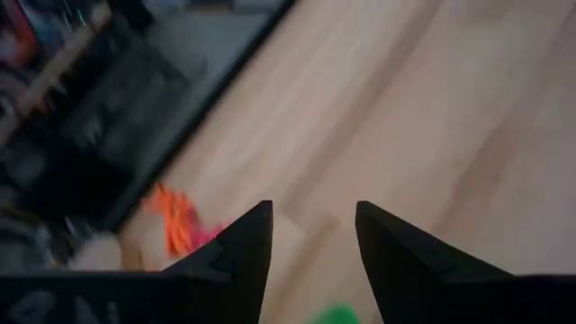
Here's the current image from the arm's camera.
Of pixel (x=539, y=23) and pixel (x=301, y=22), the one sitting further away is pixel (x=301, y=22).
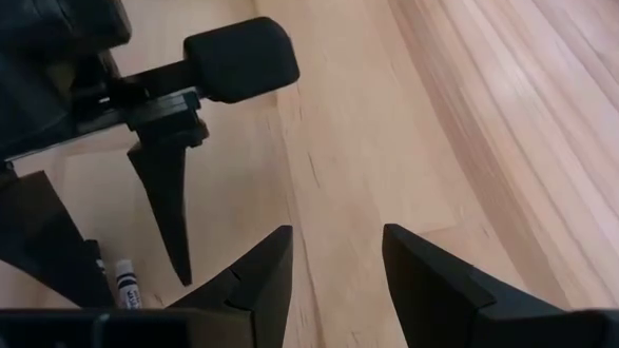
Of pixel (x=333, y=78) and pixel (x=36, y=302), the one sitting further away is pixel (x=333, y=78).
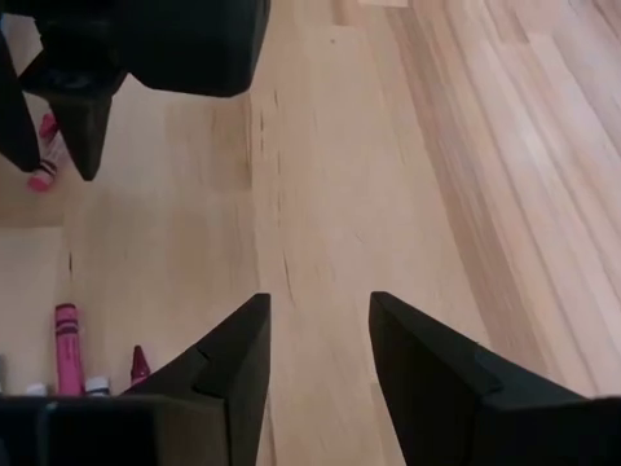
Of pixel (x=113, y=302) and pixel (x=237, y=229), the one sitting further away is pixel (x=237, y=229).
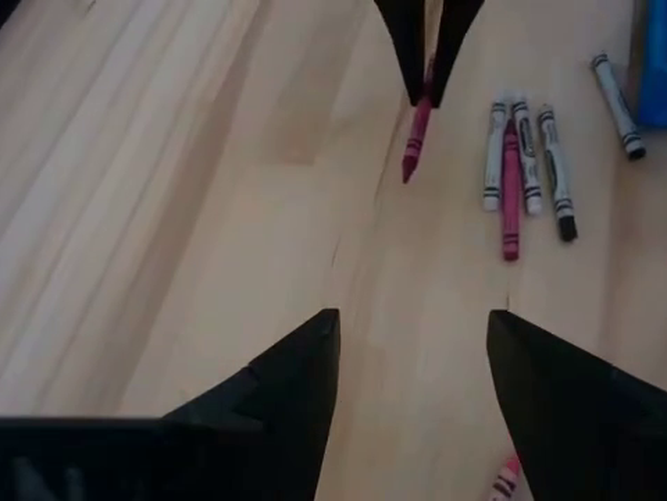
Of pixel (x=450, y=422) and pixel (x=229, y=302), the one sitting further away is pixel (x=229, y=302).
